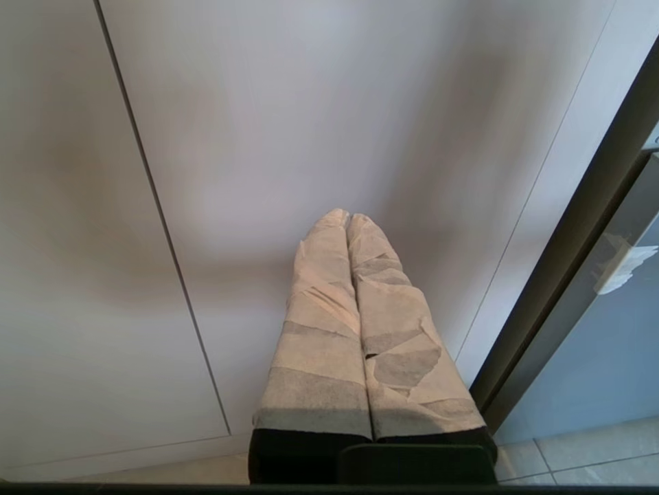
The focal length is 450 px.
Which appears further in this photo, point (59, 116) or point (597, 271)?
point (597, 271)

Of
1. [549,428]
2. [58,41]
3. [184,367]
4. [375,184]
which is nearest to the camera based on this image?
[58,41]

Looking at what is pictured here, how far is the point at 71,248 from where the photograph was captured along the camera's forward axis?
0.487 m

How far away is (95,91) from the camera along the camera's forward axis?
0.373 metres

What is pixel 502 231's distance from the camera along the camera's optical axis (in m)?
0.624

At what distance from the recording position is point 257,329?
0.675m

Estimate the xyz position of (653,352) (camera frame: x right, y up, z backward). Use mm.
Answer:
(574, -186, -814)

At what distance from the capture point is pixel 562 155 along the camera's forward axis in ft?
1.796

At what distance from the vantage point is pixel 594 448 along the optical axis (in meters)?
1.050

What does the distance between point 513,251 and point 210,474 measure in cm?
76.9

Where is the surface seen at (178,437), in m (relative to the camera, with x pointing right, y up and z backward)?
(-0.311, -0.389, -0.891)

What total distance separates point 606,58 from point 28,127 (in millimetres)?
558

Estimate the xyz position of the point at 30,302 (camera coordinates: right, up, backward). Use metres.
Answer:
(-0.372, -0.068, -0.531)

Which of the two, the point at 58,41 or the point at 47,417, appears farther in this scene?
the point at 47,417

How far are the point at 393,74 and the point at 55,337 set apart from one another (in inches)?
21.47

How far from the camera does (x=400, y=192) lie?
53.4 centimetres

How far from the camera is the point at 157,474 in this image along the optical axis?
0.938 m

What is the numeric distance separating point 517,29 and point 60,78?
406 millimetres

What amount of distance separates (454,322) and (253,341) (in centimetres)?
34.1

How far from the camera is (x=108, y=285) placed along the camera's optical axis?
54.0 centimetres

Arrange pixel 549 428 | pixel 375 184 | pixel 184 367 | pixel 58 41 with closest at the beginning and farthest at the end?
pixel 58 41
pixel 375 184
pixel 184 367
pixel 549 428

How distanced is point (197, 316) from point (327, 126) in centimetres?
33.2
